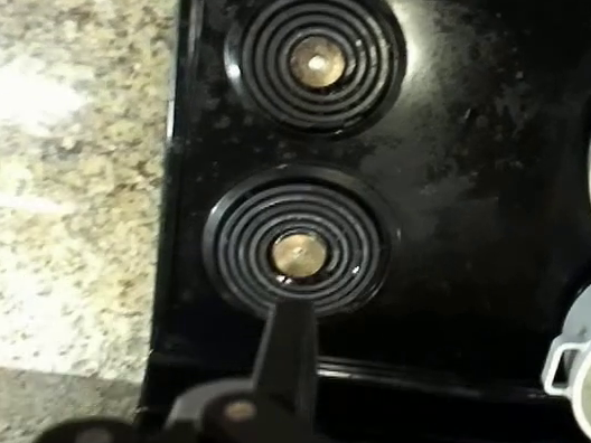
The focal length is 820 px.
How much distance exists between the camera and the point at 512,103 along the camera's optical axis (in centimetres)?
88.8

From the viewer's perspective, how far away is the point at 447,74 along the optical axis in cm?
87.2

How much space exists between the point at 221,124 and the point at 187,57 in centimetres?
8.0

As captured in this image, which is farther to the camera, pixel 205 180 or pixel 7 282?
pixel 7 282

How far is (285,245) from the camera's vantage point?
0.971 meters

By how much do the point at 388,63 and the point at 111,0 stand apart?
294mm

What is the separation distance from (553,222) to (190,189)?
0.429 m

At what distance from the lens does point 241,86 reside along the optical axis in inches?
34.34

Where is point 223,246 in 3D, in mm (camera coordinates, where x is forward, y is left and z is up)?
(969, 82, -30)

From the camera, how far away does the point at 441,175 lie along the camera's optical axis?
3.067 feet

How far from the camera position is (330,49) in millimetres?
847

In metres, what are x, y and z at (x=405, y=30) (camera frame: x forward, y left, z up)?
(0.848, -0.115, 0.197)

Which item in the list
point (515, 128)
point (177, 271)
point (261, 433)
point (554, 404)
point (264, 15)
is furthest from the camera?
point (554, 404)

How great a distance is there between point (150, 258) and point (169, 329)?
3.60 inches

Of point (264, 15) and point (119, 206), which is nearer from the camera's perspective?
point (264, 15)

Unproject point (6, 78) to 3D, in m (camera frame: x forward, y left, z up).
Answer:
(0.935, 0.309, 0.153)

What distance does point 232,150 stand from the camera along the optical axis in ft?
3.013

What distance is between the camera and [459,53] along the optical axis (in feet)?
2.822

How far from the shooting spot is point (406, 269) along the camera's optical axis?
3.285 ft

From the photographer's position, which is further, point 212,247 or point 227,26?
point 212,247

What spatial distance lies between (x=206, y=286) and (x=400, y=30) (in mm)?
385

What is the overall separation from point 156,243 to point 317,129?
27.4 centimetres

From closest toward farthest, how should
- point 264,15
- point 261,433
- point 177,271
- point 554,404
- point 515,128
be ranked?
point 261,433
point 264,15
point 515,128
point 177,271
point 554,404
